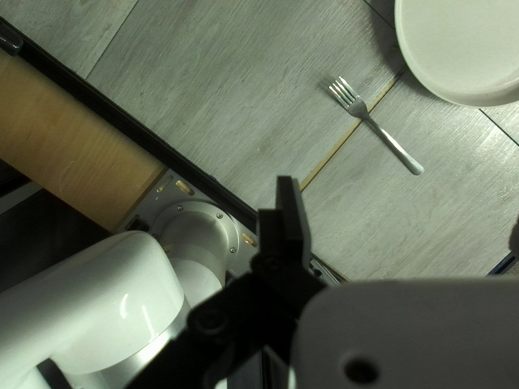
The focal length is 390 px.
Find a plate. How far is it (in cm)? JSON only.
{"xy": [489, 49], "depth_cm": 49.4}
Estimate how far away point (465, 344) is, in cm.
6.7
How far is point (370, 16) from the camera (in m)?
0.484
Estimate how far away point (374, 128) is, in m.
0.522
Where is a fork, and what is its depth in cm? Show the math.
Location: (347, 96)
Edge pixels: (333, 82), (418, 174)
Apparent span = sqrt((418 - 333)^2 + (174 - 82)^2) = 125 px
True span: about 17.5 cm
Distance = focal length * true span / apparent span = 390 * 17.5 / 125 = 54.6 cm
